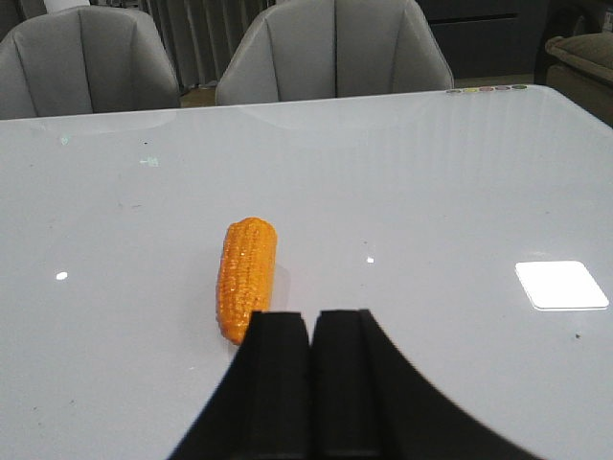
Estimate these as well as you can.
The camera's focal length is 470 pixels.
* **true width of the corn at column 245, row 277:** 1.6 inches
